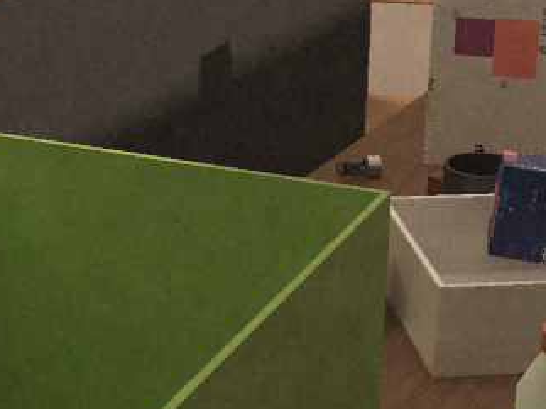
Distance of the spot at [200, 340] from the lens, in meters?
0.901

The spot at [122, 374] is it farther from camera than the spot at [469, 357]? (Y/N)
N.

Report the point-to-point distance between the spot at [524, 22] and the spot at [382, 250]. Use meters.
0.735

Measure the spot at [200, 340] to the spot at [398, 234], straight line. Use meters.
0.320

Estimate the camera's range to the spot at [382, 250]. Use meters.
0.825

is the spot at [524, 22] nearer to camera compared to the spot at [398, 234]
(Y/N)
N.

